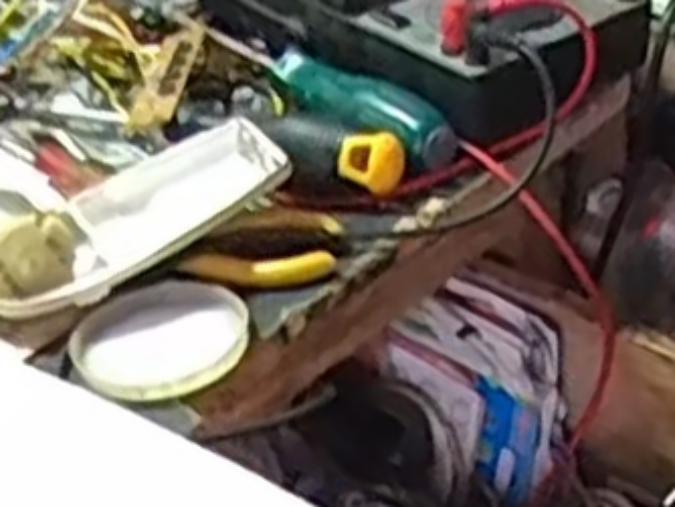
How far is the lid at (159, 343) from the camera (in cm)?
44.5
